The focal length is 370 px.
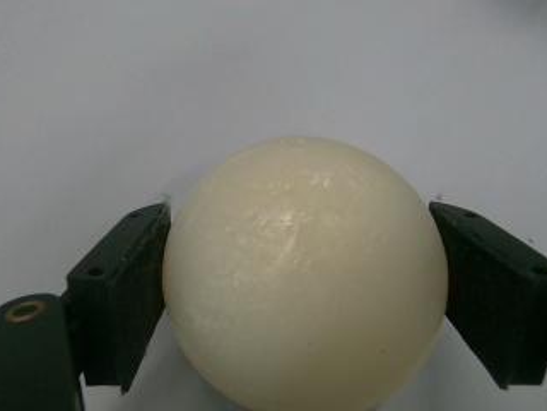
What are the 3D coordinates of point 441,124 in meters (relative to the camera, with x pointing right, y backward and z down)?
(0.061, -0.136, -0.029)

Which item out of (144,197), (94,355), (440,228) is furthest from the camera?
(144,197)

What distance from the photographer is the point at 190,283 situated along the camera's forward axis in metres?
0.076

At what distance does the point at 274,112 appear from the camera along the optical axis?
0.136m

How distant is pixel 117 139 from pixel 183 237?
68 mm

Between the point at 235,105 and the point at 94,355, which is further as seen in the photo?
the point at 235,105

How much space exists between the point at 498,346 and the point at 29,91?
167 mm

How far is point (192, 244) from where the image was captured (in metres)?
0.079

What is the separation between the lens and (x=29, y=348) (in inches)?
2.10

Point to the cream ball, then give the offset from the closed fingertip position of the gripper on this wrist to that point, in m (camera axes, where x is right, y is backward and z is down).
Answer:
(306, 274), offset (0.000, 0.041, 0.007)

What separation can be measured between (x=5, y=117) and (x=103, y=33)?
0.167ft

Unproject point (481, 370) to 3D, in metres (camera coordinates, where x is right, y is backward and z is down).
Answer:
(0.057, -0.104, 0.046)

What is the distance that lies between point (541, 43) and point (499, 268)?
0.422 feet

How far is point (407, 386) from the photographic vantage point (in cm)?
10.2

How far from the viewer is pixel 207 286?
7.4 cm

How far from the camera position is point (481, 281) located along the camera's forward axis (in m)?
0.077

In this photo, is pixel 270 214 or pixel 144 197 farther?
pixel 144 197

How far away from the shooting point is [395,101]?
0.139 meters
